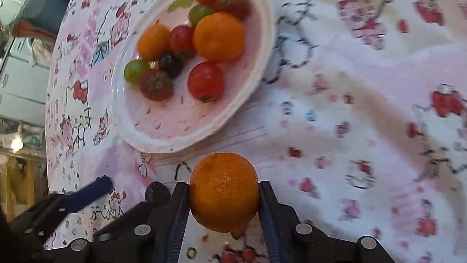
Question: Which way should the pink cartoon-print cloth at (380, 123) slide to reach the nearer side edge of the photo, right or left?
Answer: Right

Question: Suppose a depth sensor read the large orange at (225, 195) as exactly as far away as the cherry tomato at (207, 83), and the reading for the cherry tomato at (207, 83) was accurate. Was the reading for the large orange at (225, 195) too low or too high?
Answer: Too high

